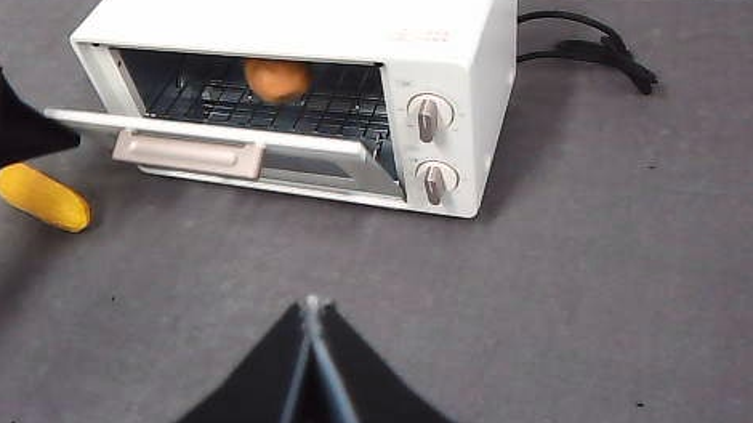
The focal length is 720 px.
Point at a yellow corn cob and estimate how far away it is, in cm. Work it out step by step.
Location: (28, 189)
Opposite edges: (33, 215), (53, 180)
Span in the image = √((53 - 33)² + (215 - 180)²) = 40 px
Real span ≈ 4.1 cm
Distance = focal length · real span / span in the image = 720 · 4.1 / 40 = 73.8 cm
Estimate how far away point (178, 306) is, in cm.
67.6
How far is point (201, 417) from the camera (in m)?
0.089
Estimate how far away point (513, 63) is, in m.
0.732
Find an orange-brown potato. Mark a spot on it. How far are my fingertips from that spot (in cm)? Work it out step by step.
Where the fingertips would meet: at (316, 319), depth ≈ 13.4 cm
Orange-brown potato: at (274, 79), depth ≈ 62.9 cm
Forward = object depth - fingertip depth = 62.9 - 13.4 = 49.5 cm
Right of the fingertips ≈ -3.7 cm
Down from the fingertips ≈ -11.4 cm
Straight-line distance = √(forward² + right² + down²) = √(49.5² + (-3.7)² + (-11.4)²) = 50.9 cm
